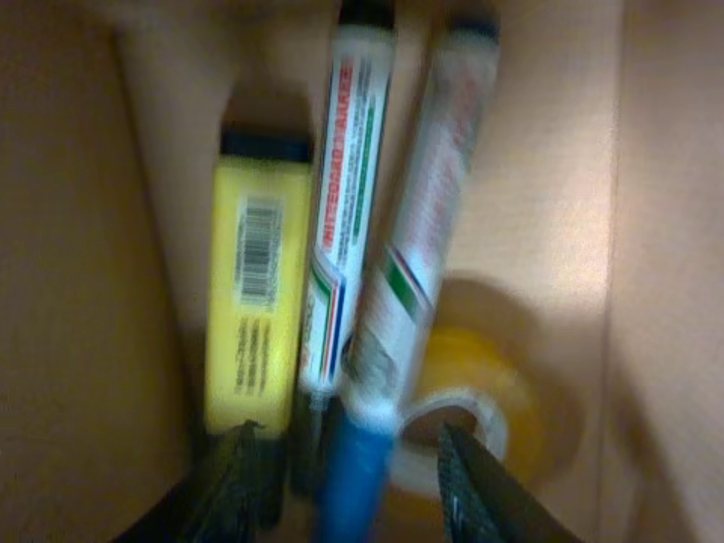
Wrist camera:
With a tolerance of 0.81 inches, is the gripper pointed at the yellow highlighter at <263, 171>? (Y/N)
N.
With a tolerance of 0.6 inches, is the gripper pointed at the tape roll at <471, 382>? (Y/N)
N.
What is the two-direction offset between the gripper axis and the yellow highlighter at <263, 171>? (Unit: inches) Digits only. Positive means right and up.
-0.9, 1.7
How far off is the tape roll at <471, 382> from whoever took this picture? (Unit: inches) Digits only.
5.4
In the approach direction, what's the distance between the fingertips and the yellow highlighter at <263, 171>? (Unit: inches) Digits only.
1.9
